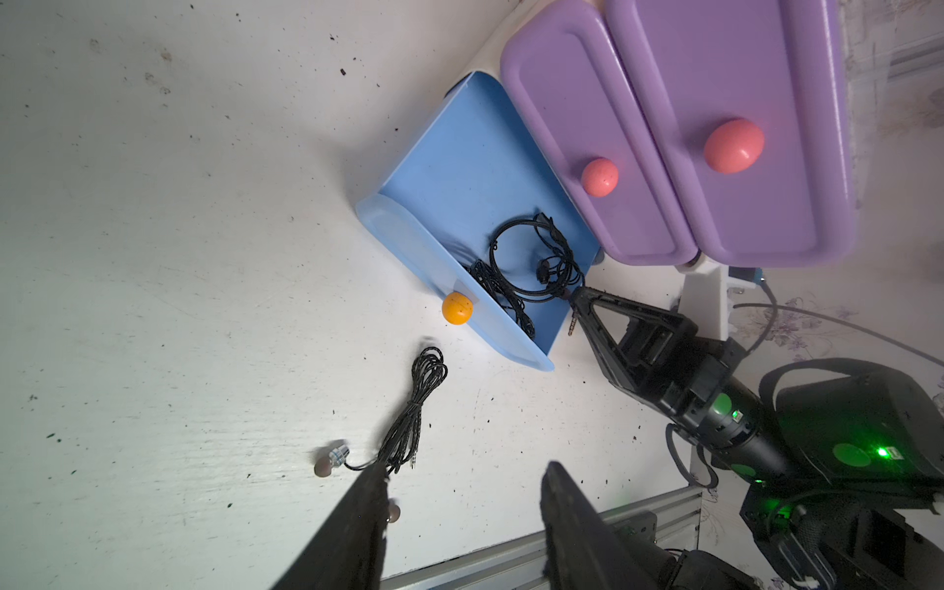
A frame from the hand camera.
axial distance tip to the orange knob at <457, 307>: 0.140 m
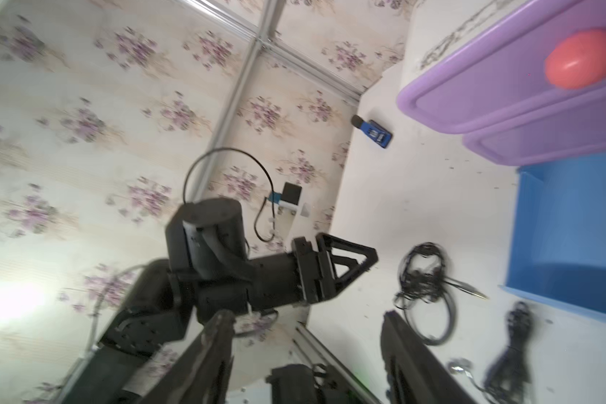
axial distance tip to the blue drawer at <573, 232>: 0.132 m
